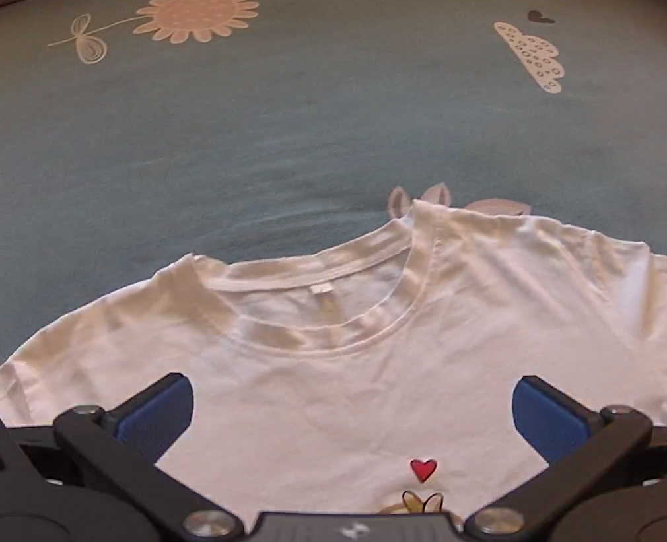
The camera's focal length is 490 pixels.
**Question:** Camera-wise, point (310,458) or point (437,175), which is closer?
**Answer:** point (310,458)

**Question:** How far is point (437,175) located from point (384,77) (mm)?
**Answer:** 133

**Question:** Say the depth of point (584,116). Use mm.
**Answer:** 446

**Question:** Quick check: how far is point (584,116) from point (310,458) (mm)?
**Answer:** 420

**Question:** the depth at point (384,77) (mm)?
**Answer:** 452

